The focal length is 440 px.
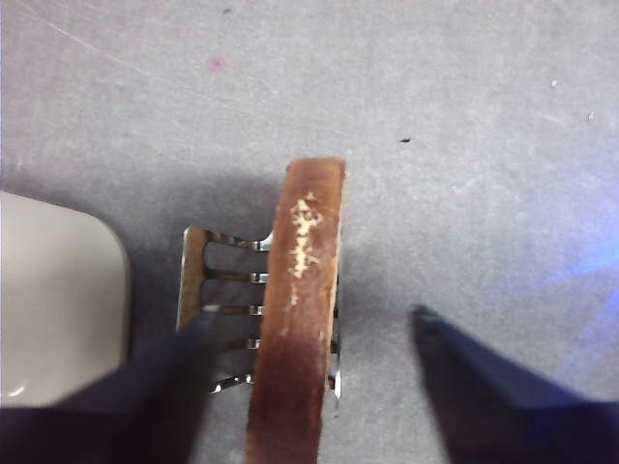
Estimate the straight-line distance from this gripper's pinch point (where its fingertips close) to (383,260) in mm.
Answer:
125

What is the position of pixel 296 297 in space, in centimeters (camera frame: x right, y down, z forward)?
(-0.5, 1.6, 11.1)

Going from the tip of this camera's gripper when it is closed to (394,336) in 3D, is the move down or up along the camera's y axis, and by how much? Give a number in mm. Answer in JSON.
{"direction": "down", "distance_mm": 31}

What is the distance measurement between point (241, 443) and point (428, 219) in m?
0.166

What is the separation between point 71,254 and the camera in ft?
0.692

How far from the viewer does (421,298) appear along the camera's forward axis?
0.244 metres

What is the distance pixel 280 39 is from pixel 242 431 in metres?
0.241

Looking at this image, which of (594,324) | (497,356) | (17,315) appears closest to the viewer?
(497,356)

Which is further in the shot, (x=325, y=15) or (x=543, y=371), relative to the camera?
(x=325, y=15)

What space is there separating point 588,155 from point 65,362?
28.4 centimetres

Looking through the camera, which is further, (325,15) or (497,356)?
(325,15)

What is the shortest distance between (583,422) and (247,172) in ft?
0.777

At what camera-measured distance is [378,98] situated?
265 millimetres

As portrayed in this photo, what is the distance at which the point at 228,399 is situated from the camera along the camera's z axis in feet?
0.839

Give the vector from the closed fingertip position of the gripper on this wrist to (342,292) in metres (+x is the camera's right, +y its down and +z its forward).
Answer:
(0.015, 0.008, 0.120)

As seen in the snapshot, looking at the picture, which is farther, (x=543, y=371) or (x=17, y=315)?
(x=543, y=371)

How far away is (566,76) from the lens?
0.807ft

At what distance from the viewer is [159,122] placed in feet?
0.954

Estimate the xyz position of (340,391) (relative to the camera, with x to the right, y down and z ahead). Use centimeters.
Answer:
(1.3, 8.8, 24.5)

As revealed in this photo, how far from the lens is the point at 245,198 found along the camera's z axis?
0.272 metres

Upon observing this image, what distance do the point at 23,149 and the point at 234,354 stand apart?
20.9 cm

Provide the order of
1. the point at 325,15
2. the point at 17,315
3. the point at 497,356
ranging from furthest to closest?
the point at 325,15
the point at 17,315
the point at 497,356

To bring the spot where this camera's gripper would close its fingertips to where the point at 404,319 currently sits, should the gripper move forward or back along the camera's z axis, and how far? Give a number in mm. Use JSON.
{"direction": "forward", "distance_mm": 111}

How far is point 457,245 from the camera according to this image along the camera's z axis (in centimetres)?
24.4

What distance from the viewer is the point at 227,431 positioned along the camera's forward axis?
9.98 inches

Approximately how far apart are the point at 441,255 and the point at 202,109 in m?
0.176

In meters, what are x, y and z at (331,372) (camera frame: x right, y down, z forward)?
(0.008, 0.079, 0.247)
